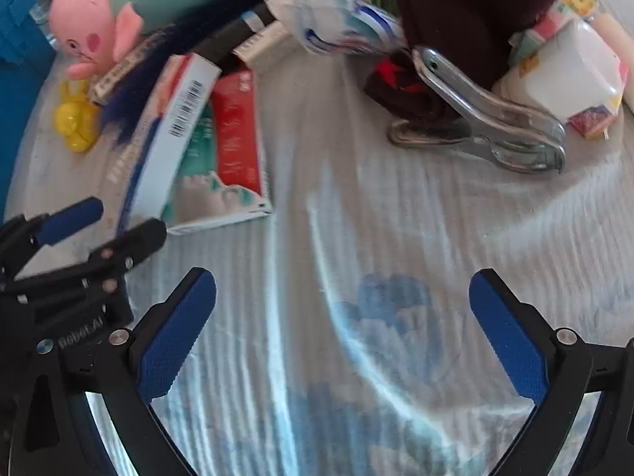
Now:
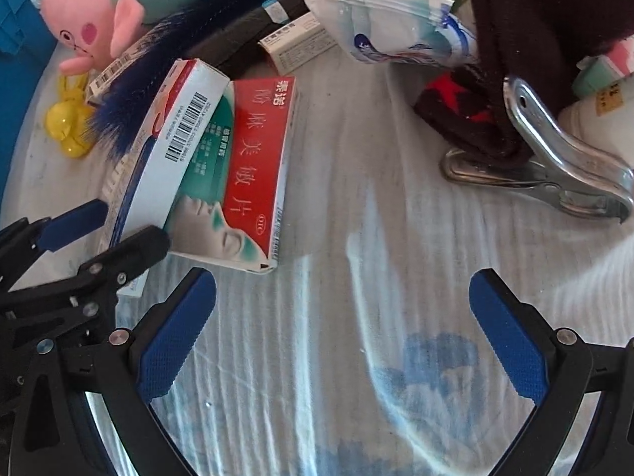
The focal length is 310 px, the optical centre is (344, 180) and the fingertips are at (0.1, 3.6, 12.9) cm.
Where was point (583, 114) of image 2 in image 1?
[509, 78]
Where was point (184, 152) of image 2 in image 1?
[185, 129]
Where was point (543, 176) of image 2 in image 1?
[469, 131]
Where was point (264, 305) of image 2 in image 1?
[241, 256]
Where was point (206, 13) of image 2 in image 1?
[195, 24]
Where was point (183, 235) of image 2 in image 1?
[186, 203]
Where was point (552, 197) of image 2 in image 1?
[484, 150]
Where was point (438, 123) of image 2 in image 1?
[382, 99]
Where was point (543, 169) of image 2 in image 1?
[467, 124]
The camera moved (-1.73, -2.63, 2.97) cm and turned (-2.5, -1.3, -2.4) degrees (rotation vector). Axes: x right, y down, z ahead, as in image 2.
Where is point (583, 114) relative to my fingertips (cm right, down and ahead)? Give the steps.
Match in image 1: (509, 78)
Lens distortion: too large to triangulate
Estimated depth ≈ 11.2 cm
Right of the camera ≈ 11.3 cm
Down from the camera ≈ -3.1 cm
Offset = (right, down, depth) - fingertips = (11.3, -3.1, 11.2) - (0.1, 3.6, 12.9) = (11.2, -6.7, -1.7) cm
Between the fingers? no
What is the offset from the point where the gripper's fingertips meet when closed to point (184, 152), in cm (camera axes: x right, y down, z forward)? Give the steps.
Match in image 1: (185, 129)
Lens distortion: too large to triangulate
Estimated depth ≈ 13.1 cm
Right of the camera ≈ -7.5 cm
Down from the camera ≈ -1.3 cm
Offset = (right, down, depth) - fingertips = (-7.5, -1.3, 13.1) - (0.1, 3.6, 12.9) = (-7.6, -4.9, 0.2) cm
Between the fingers? no
